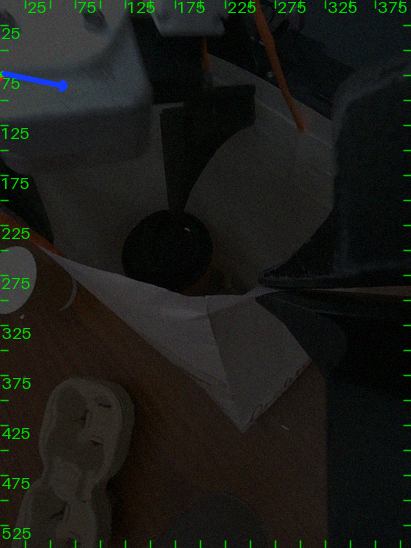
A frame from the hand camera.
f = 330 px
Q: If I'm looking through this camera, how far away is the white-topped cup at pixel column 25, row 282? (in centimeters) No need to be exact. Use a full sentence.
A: Seen from the camera, the white-topped cup at pixel column 25, row 282 lies at a depth of 42 centimeters.
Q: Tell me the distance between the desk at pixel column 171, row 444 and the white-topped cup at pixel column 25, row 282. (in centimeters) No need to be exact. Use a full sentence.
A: A string stretched from the desk at pixel column 171, row 444 to the white-topped cup at pixel column 25, row 282 would measure 27 centimeters.
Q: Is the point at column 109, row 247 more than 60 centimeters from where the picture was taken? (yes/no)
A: No
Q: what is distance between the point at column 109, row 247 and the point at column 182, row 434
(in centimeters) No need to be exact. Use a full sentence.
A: The distance of the point at column 109, row 247 from the point at column 182, row 434 is about 24 centimeters.
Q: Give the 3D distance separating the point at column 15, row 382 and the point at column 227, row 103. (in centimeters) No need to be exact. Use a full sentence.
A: distance from the point at column 15, row 382 to the point at column 227, row 103 is roughly 52 centimeters
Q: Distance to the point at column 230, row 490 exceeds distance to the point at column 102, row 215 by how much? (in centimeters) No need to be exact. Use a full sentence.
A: Compared with the point at column 102, row 215, the point at column 230, row 490 is farther from the lens by 7 centimeters.
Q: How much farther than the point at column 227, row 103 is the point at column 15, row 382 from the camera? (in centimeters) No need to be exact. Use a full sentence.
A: The extra depth of the point at column 15, row 382 over the point at column 227, row 103 is 35 centimeters.
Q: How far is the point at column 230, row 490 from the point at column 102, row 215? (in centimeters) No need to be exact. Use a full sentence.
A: The real-world distance between the point at column 230, row 490 and the point at column 102, row 215 is approximately 32 centimeters.
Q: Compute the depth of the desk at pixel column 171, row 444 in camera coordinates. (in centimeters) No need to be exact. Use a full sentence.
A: The distance between the lens and the desk at pixel column 171, row 444 is 40 centimeters.
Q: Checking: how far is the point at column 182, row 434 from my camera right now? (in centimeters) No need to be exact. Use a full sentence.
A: Seen from the camera, the point at column 182, row 434 lies at a depth of 40 centimeters.
